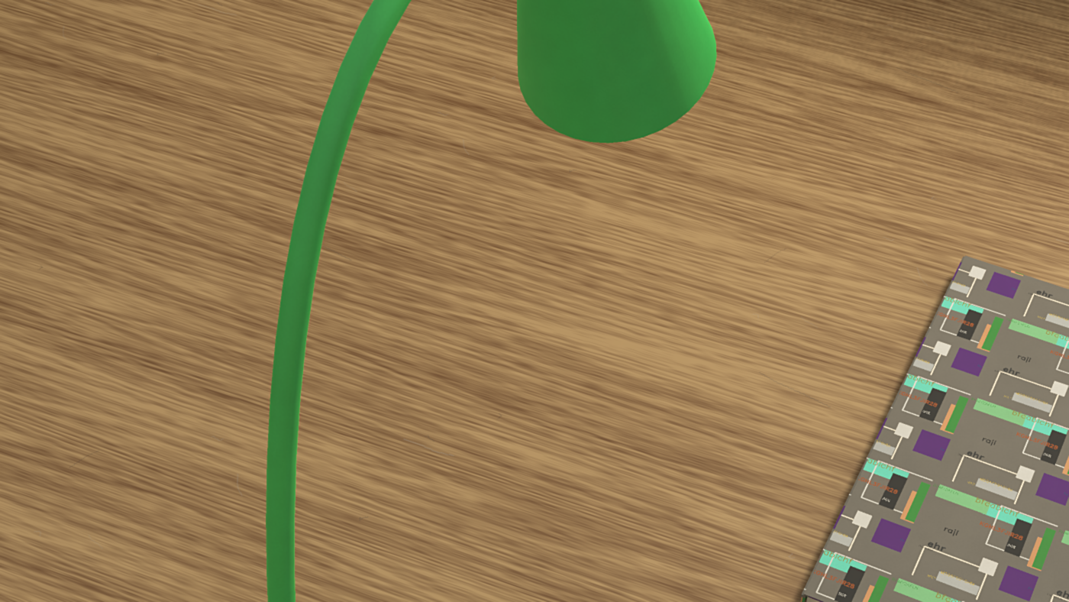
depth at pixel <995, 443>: 92.0 centimetres
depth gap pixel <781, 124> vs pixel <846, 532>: 22.1 centimetres
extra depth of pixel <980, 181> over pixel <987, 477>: 16.5 centimetres
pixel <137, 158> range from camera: 107.8 centimetres
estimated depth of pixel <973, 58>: 114.7 centimetres
